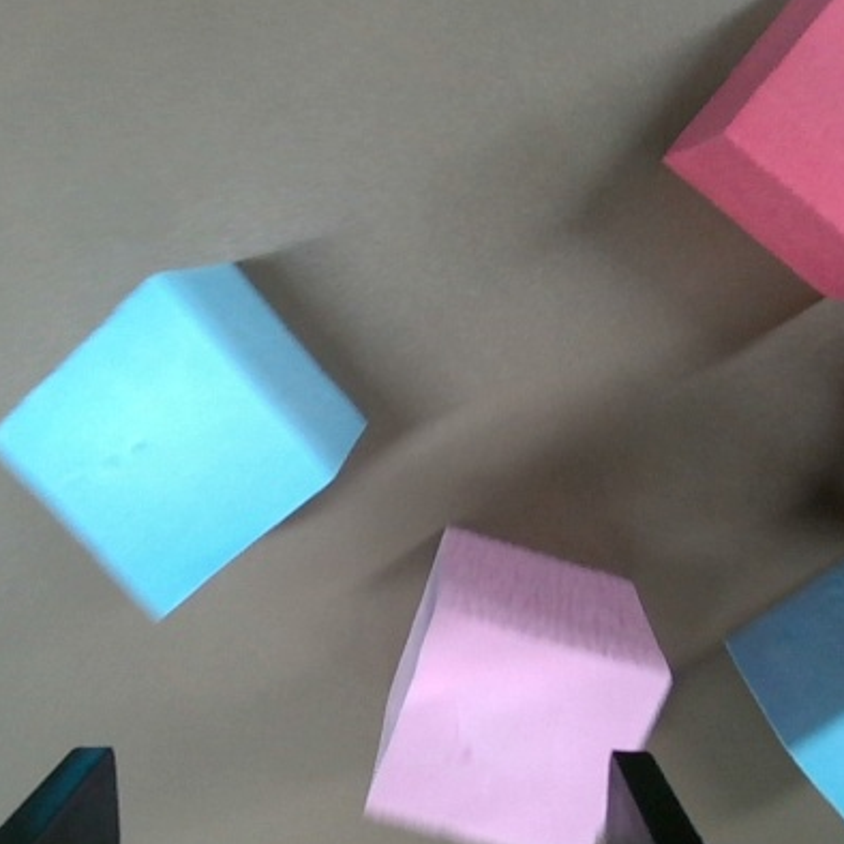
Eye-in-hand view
Suppose something hits the light blue block at x=189, y=425 on the side opposite the pink block at x=532, y=671. Does the light blue block at x=189, y=425 move left or right in the image? Answer: Right.
So that the arms' paths don't cross, which object should the right-hand arm in the image handle, the light blue block at x=189, y=425 or the pink block at x=532, y=671? Answer: The pink block.
Turn the image a quarter turn counterclockwise. Which of the light blue block at x=189, y=425 or the pink block at x=532, y=671 would then be further right? Answer: The pink block.
